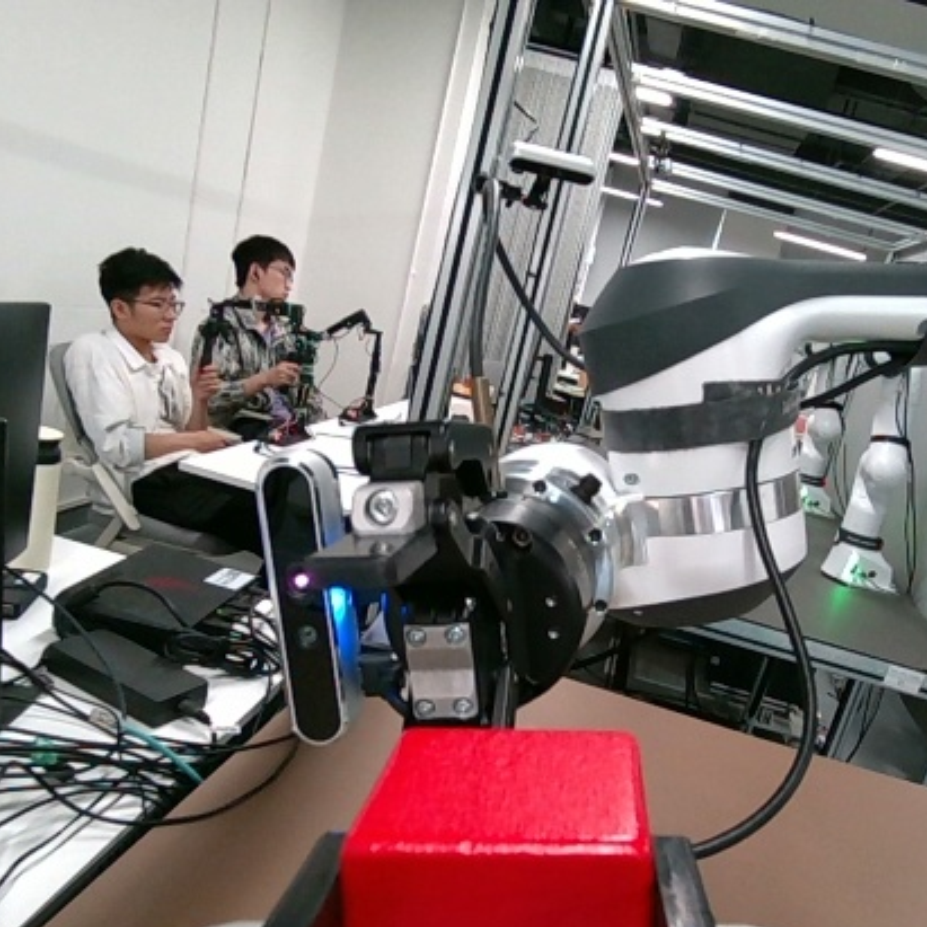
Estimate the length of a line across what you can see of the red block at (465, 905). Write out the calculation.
True size: about 4.8 cm
Edge pixels: (346, 905), (652, 905)
Size in the image = 652 - 346 = 306 px
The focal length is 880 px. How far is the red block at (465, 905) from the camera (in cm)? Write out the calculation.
Distance = focal length * true size / size in the image = 880 * 4.8 / 306 = 13.8 cm
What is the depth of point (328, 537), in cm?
40.1
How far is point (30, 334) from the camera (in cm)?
101.9
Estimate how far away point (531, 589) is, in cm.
36.6
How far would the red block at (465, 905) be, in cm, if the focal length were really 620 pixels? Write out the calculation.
Distance = focal length * true size / size in the image = 620 * 4.8 / 306 = 9.7 cm
